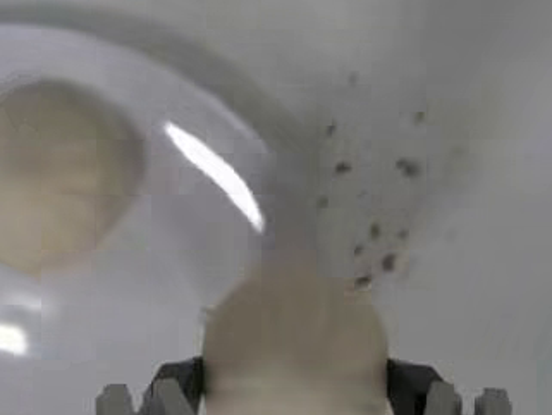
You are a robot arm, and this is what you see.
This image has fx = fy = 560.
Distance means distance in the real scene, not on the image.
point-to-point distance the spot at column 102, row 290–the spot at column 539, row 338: 29.1 cm
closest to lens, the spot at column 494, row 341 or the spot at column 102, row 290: the spot at column 102, row 290
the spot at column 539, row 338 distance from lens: 38.5 cm
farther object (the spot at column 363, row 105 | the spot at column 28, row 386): the spot at column 363, row 105
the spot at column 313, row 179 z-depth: 34.8 cm
